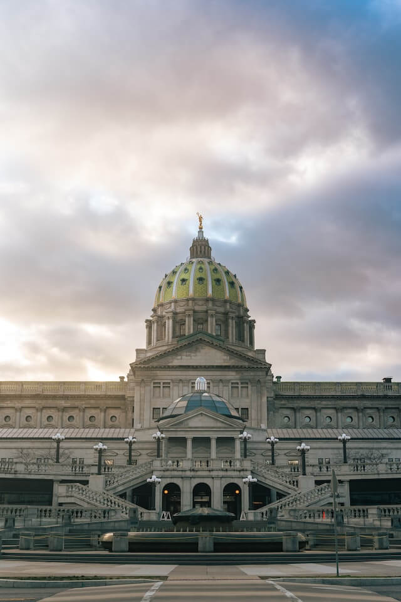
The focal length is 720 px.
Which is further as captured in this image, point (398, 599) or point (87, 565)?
point (87, 565)

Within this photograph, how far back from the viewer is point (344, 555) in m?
33.5

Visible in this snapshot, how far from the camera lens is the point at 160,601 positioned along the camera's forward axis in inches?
800

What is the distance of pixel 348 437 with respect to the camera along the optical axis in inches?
2911

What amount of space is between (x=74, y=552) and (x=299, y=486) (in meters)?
36.2

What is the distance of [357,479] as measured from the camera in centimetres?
6944

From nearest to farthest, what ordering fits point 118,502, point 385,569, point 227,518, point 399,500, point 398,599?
1. point 398,599
2. point 385,569
3. point 227,518
4. point 118,502
5. point 399,500

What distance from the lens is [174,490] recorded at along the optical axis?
73875mm

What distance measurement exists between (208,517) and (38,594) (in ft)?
64.9

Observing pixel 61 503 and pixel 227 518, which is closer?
pixel 227 518

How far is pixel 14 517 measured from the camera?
46.7 m

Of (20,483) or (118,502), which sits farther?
(20,483)

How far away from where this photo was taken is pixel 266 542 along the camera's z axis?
113 feet

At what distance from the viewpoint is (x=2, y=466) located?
230ft

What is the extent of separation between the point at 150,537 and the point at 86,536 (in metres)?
9.15

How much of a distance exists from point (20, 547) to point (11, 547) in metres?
2.15

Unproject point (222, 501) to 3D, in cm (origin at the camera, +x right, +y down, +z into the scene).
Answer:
(224, 2026, 7219)

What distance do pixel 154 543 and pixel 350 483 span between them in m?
42.6

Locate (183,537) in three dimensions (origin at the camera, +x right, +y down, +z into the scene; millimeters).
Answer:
(-863, 11819, 35844)

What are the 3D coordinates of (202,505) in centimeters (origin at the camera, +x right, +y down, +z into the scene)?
(22, 2085, 7312)

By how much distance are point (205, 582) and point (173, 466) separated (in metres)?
48.8

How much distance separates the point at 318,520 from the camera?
2196 inches

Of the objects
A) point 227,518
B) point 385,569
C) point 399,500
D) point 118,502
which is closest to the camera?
point 385,569
